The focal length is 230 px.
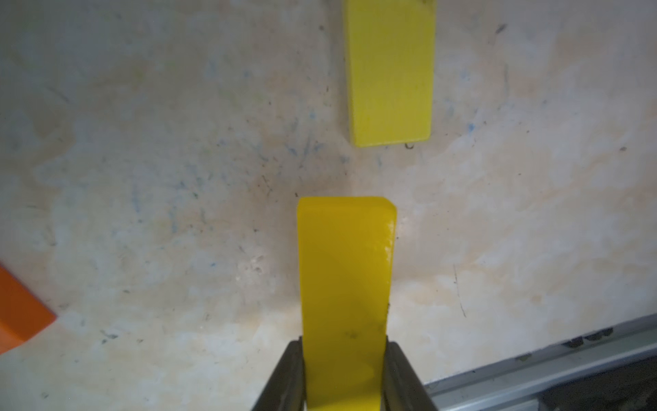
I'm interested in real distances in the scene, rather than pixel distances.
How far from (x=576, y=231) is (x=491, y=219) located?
0.051 metres

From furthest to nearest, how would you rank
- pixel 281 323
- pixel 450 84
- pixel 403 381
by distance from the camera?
pixel 281 323 > pixel 450 84 > pixel 403 381

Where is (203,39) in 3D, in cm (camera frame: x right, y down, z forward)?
(-4.5, -5.7, 7.8)

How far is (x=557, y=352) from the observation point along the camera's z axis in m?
0.157

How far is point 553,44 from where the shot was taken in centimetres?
9.1

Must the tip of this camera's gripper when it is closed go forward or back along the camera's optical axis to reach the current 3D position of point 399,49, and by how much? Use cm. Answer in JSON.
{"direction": "back", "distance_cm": 2.1}

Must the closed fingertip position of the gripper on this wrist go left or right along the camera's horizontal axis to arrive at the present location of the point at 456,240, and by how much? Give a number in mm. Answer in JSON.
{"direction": "right", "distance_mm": 59}

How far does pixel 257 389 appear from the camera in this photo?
13.1 cm

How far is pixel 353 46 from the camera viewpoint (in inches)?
2.87

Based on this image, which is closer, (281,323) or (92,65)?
(92,65)

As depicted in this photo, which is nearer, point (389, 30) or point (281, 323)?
point (389, 30)

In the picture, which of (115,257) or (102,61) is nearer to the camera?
(102,61)

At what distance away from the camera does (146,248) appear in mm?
98

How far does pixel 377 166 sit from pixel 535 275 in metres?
0.109

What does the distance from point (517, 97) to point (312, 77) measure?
8.5 centimetres

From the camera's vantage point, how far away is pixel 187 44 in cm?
7.8

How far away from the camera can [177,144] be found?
8.7 centimetres

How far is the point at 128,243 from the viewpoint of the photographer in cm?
9.7

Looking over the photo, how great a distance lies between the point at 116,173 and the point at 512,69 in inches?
6.28

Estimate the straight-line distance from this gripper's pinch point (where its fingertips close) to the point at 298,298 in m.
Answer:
0.030

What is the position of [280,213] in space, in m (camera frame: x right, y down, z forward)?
(-0.024, -0.002, 0.100)

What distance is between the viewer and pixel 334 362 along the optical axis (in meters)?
0.076

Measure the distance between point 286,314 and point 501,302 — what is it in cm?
12.0

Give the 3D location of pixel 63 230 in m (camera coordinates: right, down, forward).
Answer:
(-0.110, 0.004, 0.093)

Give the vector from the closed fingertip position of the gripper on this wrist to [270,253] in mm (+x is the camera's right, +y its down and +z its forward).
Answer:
(-30, -35, 10)

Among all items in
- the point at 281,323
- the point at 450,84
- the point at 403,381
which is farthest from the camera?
the point at 281,323
